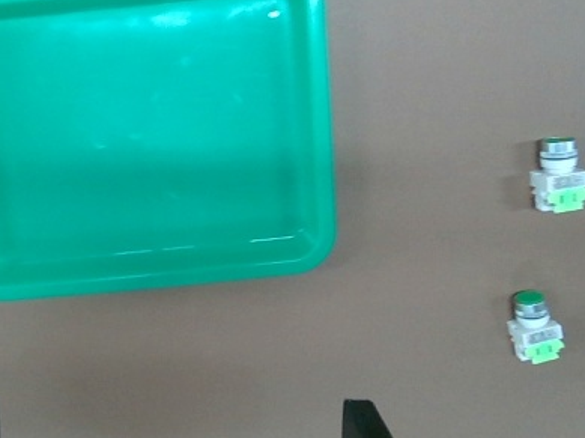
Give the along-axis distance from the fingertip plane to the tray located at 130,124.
Still 35.5 centimeters.
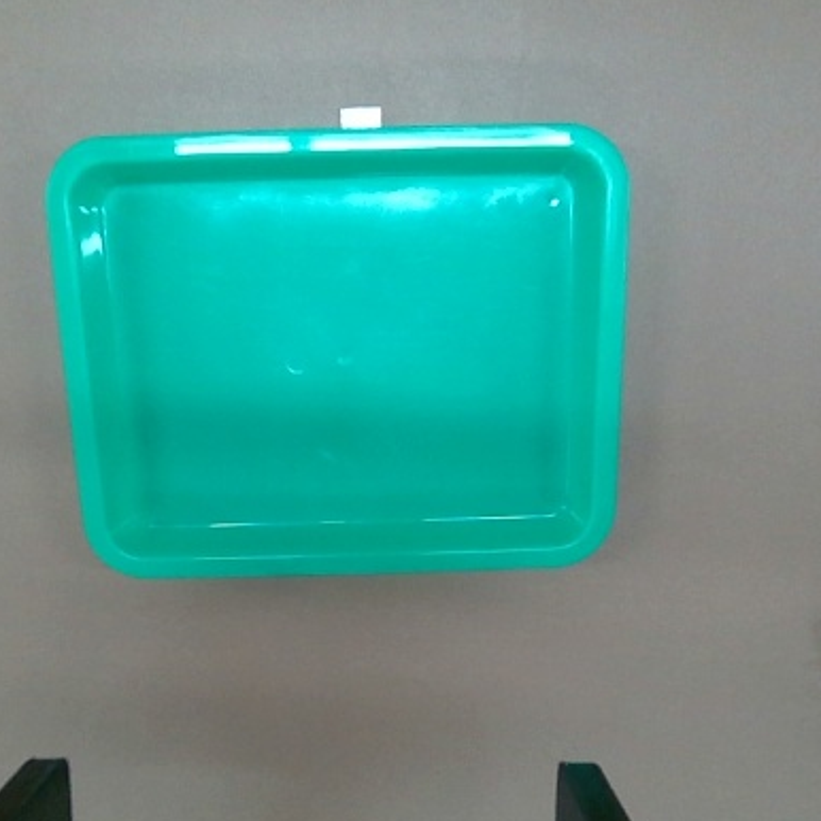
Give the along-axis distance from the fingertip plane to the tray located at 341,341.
Still 36.1 centimeters.
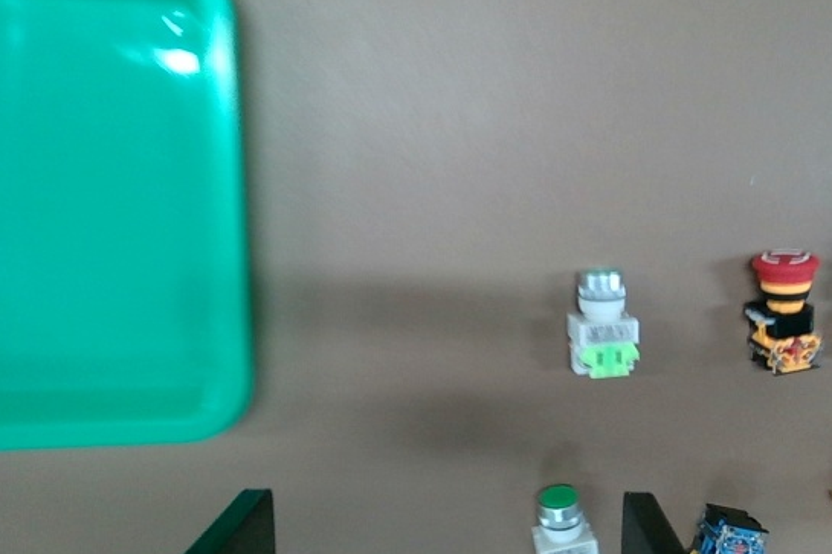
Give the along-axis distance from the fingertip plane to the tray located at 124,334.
Still 17.8 centimeters.
